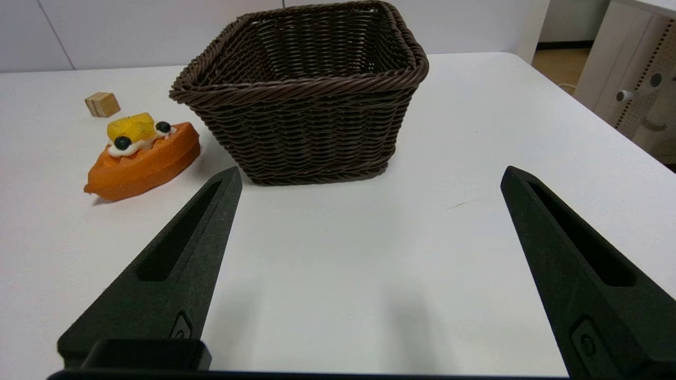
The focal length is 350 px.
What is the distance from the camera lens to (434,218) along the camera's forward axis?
28.0 cm

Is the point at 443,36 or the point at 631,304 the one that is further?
the point at 443,36

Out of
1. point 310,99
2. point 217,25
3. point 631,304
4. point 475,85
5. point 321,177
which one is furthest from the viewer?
point 217,25

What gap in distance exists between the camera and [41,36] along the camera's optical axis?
1.973ft

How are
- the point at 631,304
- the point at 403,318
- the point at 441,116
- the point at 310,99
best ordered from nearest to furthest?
1. the point at 631,304
2. the point at 403,318
3. the point at 310,99
4. the point at 441,116

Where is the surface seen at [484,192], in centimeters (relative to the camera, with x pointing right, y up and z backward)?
(12.7, 0.2, -30.4)

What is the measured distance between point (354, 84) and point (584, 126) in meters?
0.311

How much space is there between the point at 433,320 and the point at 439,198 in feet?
0.393

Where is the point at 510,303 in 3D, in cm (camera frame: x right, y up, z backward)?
(10.8, -6.9, -21.7)

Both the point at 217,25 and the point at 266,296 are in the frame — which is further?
the point at 217,25

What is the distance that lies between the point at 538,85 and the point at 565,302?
49.4 cm

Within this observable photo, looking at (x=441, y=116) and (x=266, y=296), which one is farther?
(x=441, y=116)

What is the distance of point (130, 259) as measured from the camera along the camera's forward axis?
25.9 centimetres

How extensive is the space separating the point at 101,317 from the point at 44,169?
0.402 metres

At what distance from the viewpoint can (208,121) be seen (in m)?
0.263

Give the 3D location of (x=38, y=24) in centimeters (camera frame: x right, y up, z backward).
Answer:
(-51.9, 29.4, -58.8)

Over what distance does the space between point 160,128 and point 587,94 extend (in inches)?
59.35

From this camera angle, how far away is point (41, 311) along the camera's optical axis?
0.226 metres

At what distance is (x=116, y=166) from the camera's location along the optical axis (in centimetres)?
29.6

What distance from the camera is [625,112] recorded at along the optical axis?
1.068 metres

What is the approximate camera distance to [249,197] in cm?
31.1

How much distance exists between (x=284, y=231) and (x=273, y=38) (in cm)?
32.4

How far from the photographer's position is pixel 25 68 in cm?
63.8
